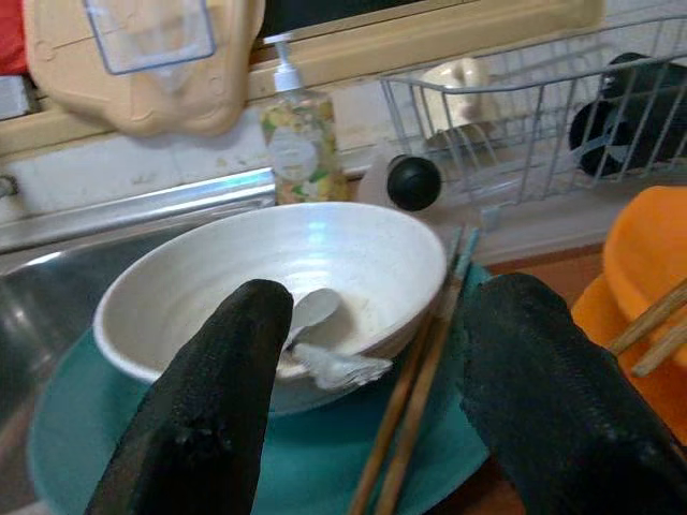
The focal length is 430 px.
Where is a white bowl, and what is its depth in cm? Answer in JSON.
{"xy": [370, 252], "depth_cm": 25.9}
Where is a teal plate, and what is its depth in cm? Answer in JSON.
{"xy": [316, 451], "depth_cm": 18.8}
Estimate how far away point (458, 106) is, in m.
0.439
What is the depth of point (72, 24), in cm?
50.6
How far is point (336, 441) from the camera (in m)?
0.190
